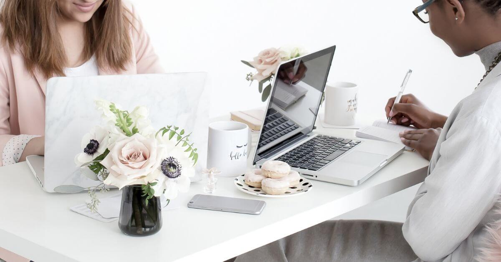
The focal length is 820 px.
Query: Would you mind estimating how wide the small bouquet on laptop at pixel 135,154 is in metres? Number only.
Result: 0.17
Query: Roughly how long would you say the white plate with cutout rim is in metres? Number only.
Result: 0.13
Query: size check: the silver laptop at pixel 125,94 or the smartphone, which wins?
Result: silver laptop
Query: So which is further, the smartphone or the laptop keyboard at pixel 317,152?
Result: laptop keyboard
